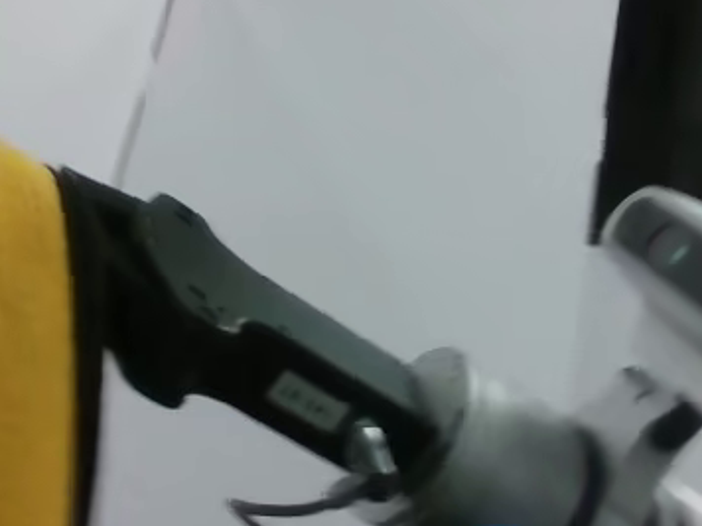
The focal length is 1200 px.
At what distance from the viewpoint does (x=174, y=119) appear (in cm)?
89.1

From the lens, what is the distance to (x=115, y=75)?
0.861m

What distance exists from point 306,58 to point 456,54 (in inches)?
4.43

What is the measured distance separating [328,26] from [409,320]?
0.250 metres

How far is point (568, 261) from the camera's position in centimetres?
85.3

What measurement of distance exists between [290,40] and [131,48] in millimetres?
124

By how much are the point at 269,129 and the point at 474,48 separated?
168 millimetres

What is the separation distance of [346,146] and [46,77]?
0.751 feet

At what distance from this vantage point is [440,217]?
2.836 ft

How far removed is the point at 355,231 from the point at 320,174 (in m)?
0.053

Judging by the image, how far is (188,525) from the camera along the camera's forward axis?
0.772 meters

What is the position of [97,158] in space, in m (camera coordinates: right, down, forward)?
(-0.179, -0.075, 0.844)

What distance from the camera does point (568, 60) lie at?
3.024ft

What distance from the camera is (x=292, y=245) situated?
0.853 meters

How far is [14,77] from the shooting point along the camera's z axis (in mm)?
736

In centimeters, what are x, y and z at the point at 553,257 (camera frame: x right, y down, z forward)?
(14.0, -0.4, 85.4)

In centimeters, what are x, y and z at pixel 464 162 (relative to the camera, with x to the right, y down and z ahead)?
(8.1, -7.3, 88.4)

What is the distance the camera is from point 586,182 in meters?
0.879
